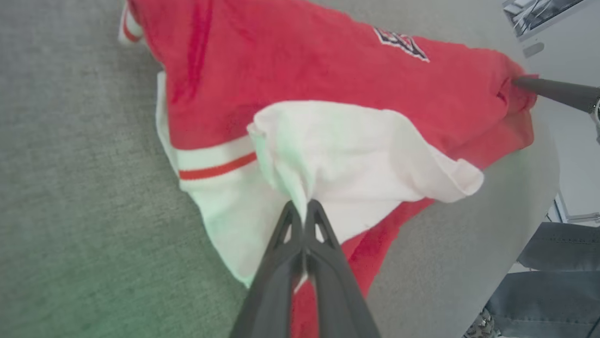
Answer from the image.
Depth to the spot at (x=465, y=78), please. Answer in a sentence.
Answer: The spot at (x=465, y=78) has a depth from the camera of 10.2 inches.
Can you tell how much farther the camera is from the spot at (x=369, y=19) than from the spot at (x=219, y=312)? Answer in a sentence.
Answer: The camera's distance to the spot at (x=369, y=19) is greater than its distance to the spot at (x=219, y=312) by 4.2 inches.
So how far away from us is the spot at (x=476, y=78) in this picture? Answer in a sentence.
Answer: The distance from the camera to the spot at (x=476, y=78) is 10.6 inches.
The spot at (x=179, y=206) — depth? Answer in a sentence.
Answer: The spot at (x=179, y=206) lies at roughly 4.8 inches from the camera.
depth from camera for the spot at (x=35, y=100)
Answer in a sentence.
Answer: The spot at (x=35, y=100) is at a depth of 4.2 inches.
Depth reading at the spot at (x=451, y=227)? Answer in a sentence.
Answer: Measured from the camera, the spot at (x=451, y=227) is 8.9 inches away.
